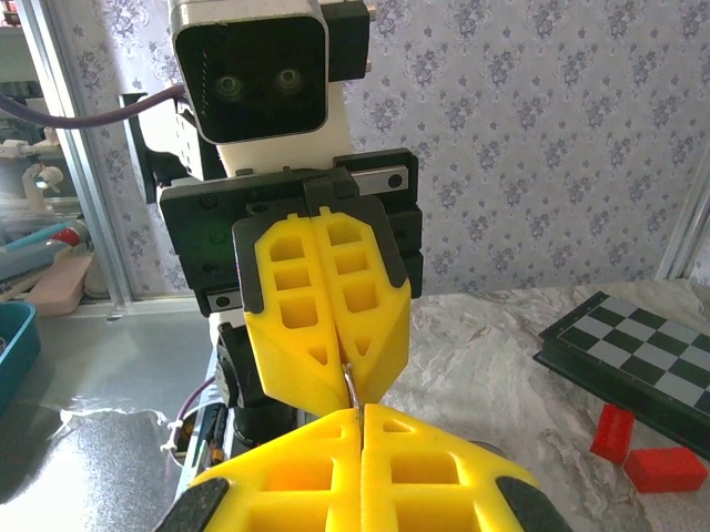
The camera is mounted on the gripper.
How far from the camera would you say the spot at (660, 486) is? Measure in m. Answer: 0.418 m.
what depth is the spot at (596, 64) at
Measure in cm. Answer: 65.5 cm.
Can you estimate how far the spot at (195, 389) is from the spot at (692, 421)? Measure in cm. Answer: 56.1 cm.
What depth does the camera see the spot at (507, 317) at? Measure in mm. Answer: 689 mm.
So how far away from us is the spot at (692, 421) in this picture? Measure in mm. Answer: 459 mm.
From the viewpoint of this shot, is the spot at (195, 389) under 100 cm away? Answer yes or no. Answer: Yes.
